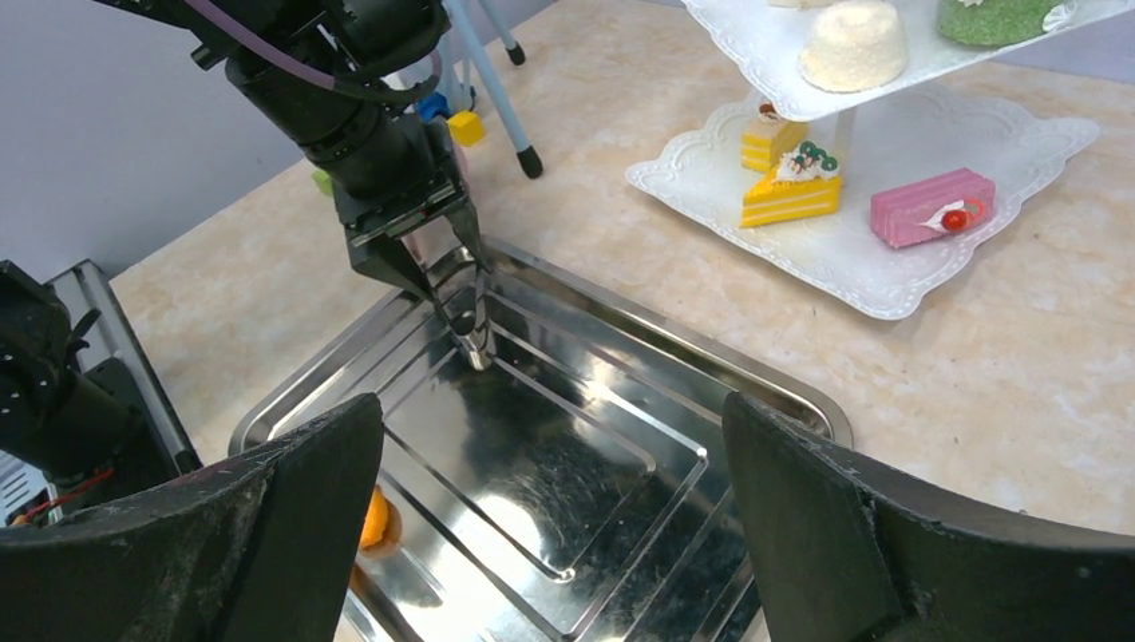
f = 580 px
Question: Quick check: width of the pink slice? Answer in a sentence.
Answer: It measures about 39 mm.

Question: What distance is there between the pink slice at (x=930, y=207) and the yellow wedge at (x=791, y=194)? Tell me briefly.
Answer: About 89 mm, straight-line.

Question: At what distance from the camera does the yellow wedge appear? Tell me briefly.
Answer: 419 mm or so.

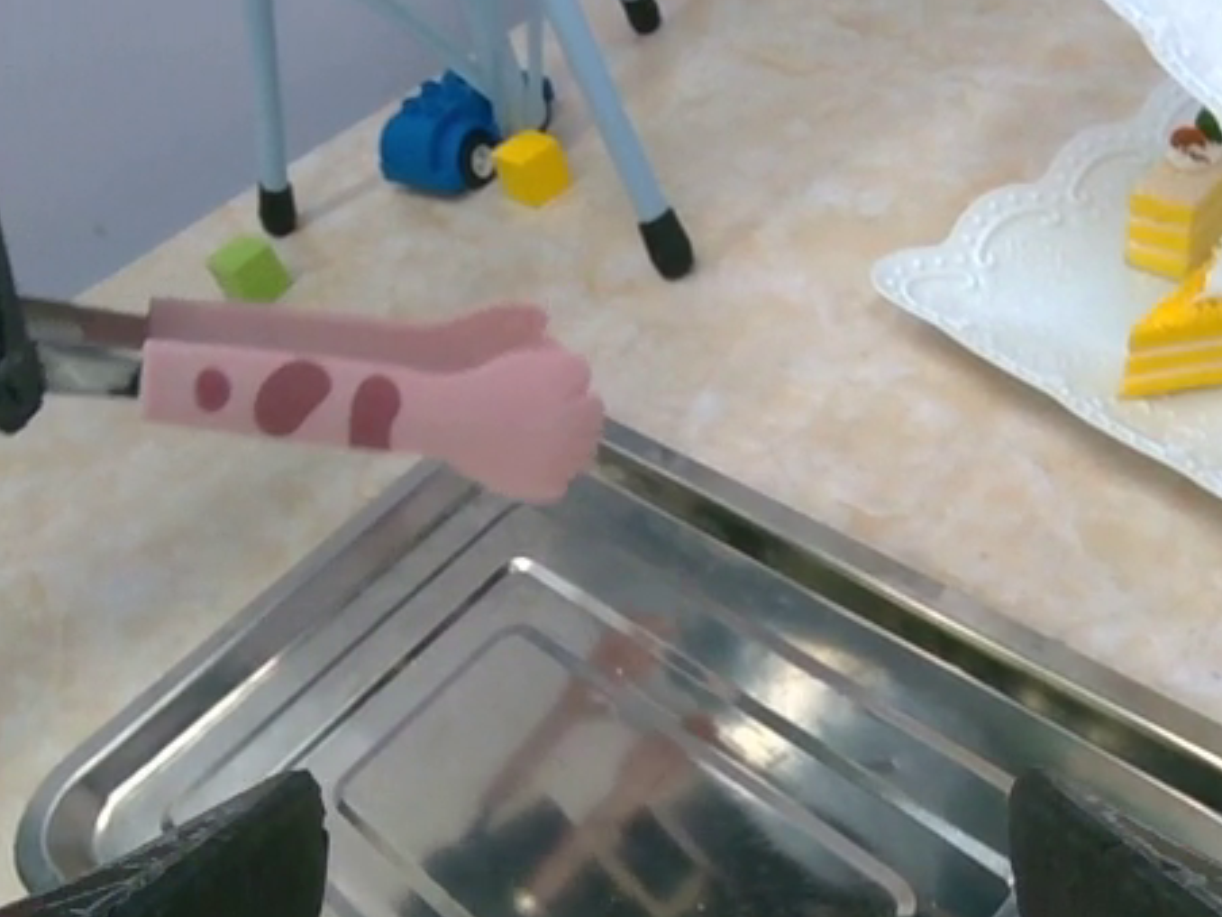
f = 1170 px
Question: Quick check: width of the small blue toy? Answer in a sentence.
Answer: It measures about 58 mm.

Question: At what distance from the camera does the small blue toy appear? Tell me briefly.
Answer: 590 mm or so.

